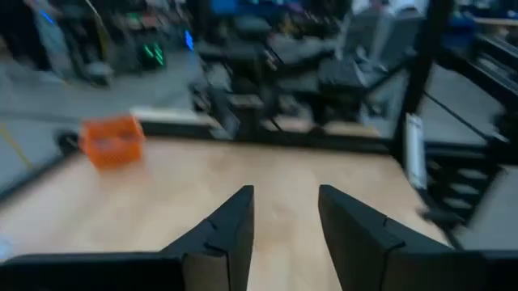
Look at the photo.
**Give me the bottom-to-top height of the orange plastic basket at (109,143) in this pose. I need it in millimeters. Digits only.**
50

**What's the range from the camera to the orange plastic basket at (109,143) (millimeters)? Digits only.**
527

